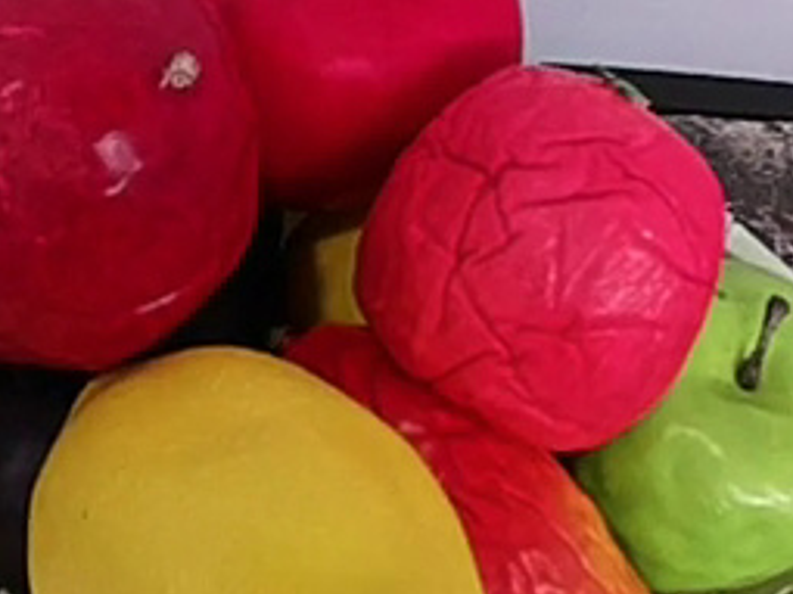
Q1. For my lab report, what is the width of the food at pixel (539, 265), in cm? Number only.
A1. 6.1

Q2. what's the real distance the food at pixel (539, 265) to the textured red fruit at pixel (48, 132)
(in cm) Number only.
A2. 8.0

